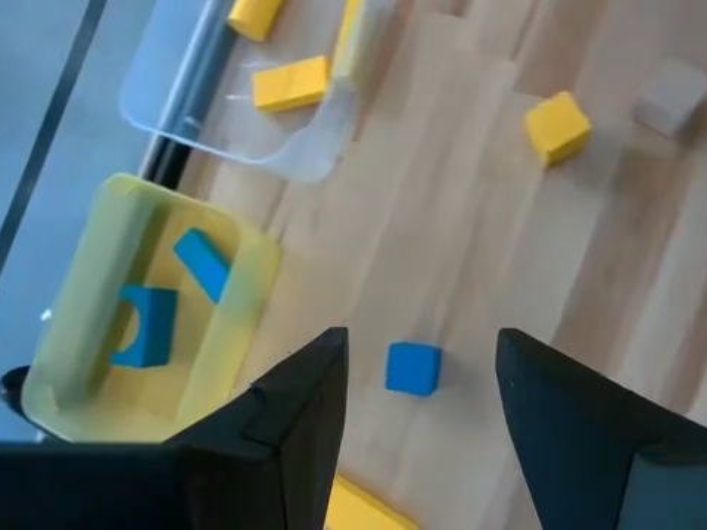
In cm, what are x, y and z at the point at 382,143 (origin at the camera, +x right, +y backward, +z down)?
(2.2, -35.5, -9.0)

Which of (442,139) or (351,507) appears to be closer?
(351,507)

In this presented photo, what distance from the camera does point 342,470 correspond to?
1.095 ft

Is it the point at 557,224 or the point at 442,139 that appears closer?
the point at 557,224

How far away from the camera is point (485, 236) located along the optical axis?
32.1 cm

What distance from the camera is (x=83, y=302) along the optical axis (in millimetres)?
367

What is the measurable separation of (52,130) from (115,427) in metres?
1.651

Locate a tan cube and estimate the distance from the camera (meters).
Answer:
[672,97], 0.267 meters

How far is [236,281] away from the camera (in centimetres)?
31.4

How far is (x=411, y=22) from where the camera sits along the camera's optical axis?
0.358 metres

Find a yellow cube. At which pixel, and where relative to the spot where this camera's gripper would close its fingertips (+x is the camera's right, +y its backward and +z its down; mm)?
(558, 127), offset (109, -178, -105)

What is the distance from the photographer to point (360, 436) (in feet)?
1.091

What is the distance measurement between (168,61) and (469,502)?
14.98 inches

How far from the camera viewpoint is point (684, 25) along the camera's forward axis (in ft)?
0.966

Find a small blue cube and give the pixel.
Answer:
(413, 368)

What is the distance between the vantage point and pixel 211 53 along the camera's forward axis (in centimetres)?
39.7

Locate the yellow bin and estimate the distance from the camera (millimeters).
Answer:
[134,317], 406 millimeters

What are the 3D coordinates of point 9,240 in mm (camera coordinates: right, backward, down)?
(-1156, -1684, -81)

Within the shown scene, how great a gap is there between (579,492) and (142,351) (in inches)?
14.03

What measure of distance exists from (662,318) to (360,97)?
258 millimetres

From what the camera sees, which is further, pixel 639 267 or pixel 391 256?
pixel 391 256
